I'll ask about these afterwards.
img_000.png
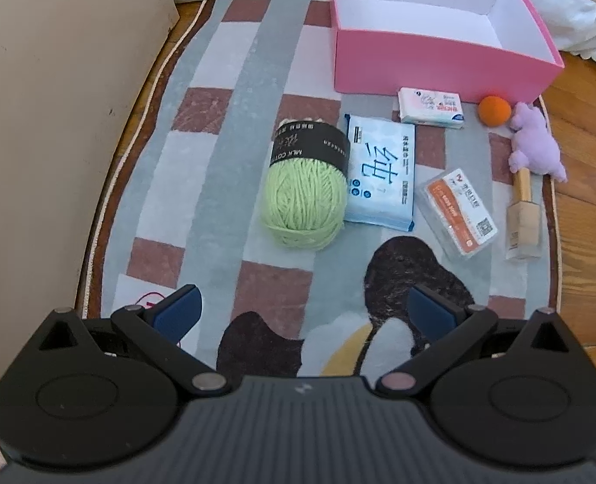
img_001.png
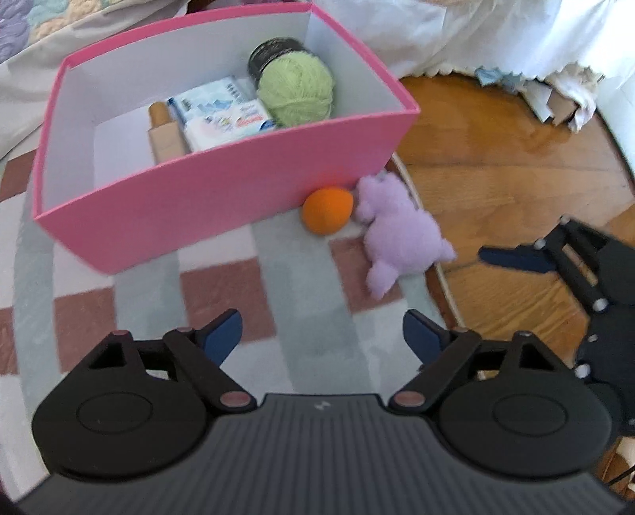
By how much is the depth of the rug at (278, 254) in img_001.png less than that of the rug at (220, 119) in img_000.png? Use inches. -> 3.9 in
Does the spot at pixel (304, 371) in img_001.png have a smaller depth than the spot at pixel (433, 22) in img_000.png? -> Yes
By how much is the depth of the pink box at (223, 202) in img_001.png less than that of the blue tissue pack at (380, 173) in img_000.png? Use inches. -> 4.5 in
